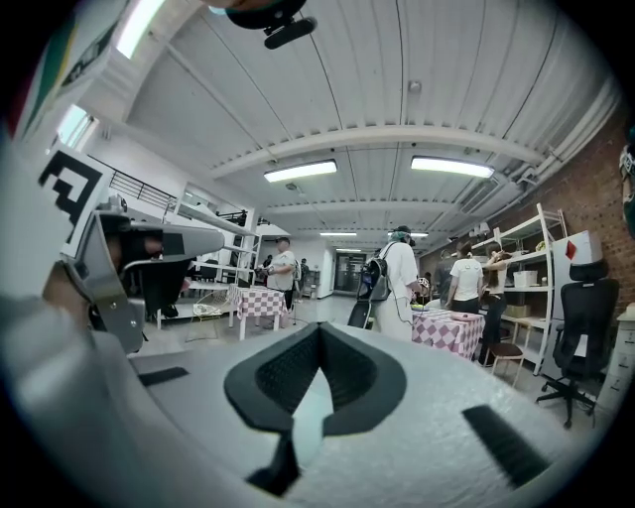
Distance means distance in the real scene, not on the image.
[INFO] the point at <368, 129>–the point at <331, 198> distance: 2112 mm
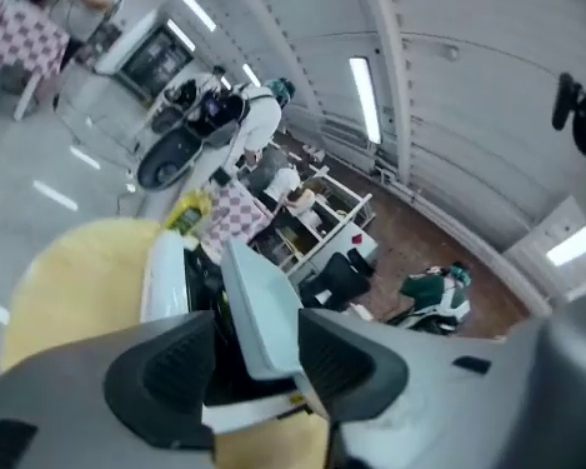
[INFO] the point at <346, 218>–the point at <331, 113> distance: 2225 mm
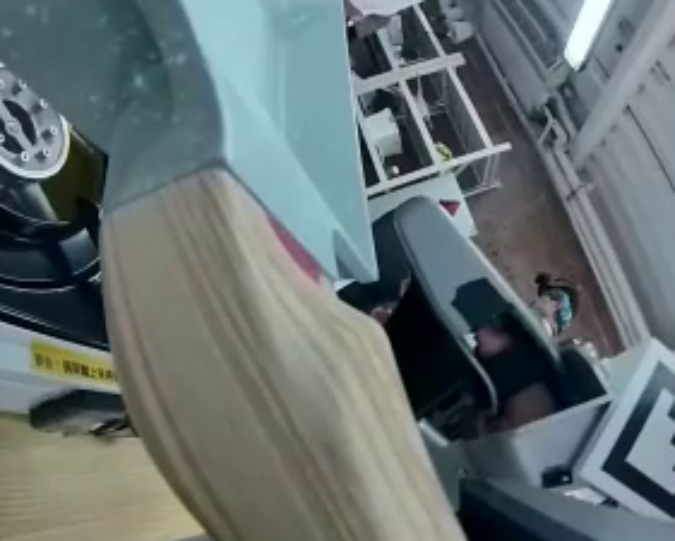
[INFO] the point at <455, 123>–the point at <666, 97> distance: 1826 mm
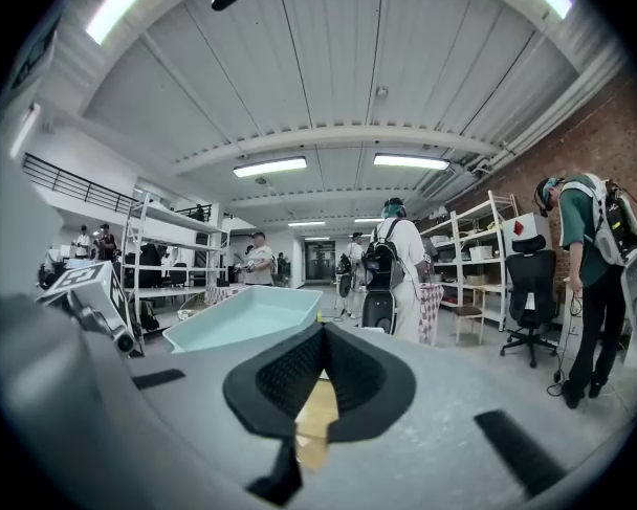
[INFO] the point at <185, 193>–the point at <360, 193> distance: 4343 mm
